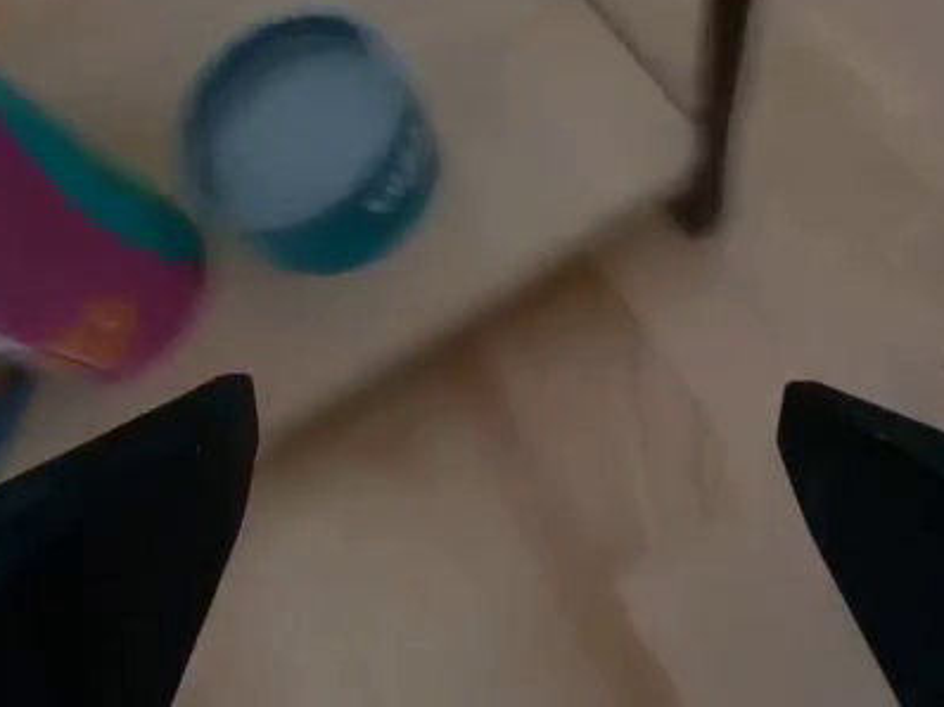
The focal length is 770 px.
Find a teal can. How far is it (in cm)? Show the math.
Pixel: (311, 136)
Endpoints: (247, 33), (363, 264)
Span in pixels = √((363 − 247)² + (264 − 33)²) = 258 px
Real span ≈ 6.7 cm
Depth = focal length × real span / span in pixels = 770 × 6.7 / 258 = 20.0 cm
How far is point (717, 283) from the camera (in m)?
0.224
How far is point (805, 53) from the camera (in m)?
0.240
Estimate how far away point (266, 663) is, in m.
0.225
